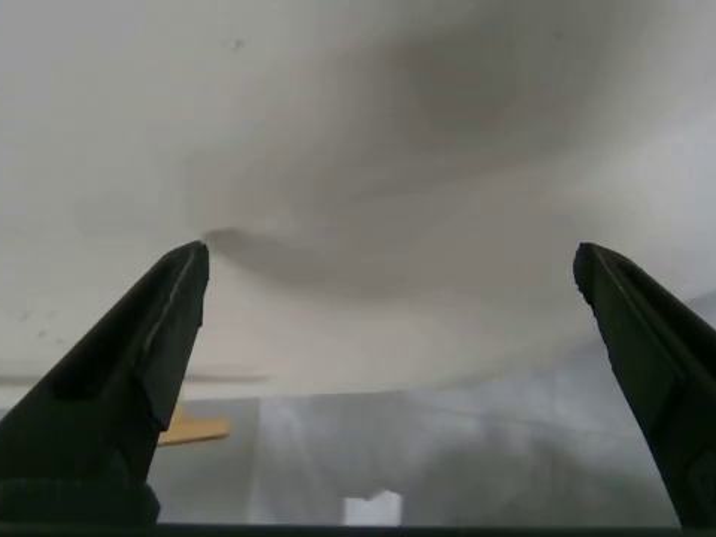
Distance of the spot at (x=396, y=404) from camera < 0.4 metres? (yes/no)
no
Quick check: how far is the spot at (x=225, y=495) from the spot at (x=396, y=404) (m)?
0.364
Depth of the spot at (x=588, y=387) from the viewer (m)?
0.674
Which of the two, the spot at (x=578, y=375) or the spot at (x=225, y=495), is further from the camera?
spot at (x=225, y=495)
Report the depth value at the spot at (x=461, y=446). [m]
0.763
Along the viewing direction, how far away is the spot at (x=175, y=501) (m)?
0.824
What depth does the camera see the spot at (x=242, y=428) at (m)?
0.931
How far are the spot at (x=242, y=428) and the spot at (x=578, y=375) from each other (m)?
0.601
